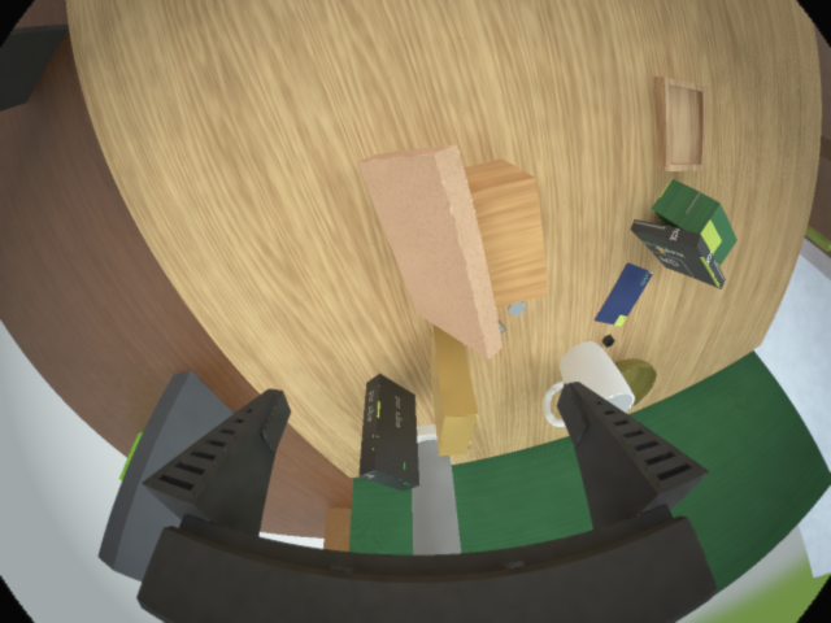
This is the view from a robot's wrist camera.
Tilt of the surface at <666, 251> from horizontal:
72 degrees
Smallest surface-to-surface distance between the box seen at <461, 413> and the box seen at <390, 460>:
47 mm
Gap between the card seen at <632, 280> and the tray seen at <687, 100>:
114 mm
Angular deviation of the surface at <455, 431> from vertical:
90 degrees
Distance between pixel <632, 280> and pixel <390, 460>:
345 mm
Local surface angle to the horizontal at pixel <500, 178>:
89 degrees
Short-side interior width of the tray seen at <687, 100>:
55 mm
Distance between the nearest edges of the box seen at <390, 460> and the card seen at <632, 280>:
253 mm
